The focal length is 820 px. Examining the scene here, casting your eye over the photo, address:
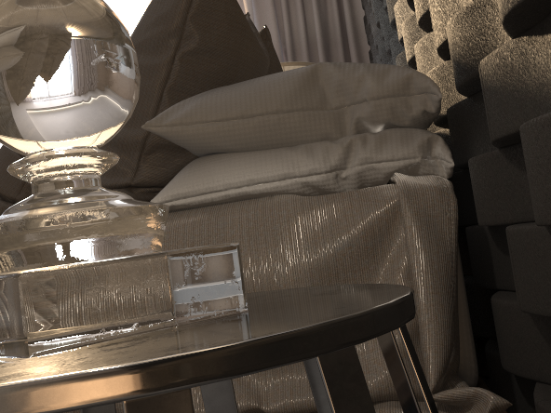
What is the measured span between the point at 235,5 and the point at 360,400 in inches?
49.3

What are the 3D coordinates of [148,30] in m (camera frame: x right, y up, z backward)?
(-0.25, 0.35, -1.60)

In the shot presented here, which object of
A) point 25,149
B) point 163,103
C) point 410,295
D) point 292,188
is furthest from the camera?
point 163,103

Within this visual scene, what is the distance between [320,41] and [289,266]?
142 inches

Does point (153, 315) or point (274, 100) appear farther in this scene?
point (274, 100)

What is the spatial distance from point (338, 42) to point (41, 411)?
4419 millimetres

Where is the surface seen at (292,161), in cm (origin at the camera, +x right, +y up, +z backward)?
(3, 7, -125)

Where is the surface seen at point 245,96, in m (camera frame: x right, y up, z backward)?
(-0.05, 0.18, -1.31)

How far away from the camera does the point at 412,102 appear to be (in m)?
1.26

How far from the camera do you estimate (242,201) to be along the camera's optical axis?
4.14ft

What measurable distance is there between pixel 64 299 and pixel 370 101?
845mm

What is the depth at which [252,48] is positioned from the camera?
1.70m

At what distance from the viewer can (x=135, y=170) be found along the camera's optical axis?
1.60m

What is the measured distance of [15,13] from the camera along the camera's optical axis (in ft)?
1.83

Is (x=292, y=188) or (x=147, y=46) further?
(x=147, y=46)

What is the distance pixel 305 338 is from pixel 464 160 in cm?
92

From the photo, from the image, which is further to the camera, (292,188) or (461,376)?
(292,188)

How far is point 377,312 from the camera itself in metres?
0.48

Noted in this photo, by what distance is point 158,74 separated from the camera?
159 centimetres

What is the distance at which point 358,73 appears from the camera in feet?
4.22

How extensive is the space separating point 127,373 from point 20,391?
0.05m

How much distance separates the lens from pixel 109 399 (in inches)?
15.1

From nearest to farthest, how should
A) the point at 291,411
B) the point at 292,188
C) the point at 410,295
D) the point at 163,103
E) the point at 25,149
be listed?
the point at 410,295 < the point at 25,149 < the point at 291,411 < the point at 292,188 < the point at 163,103
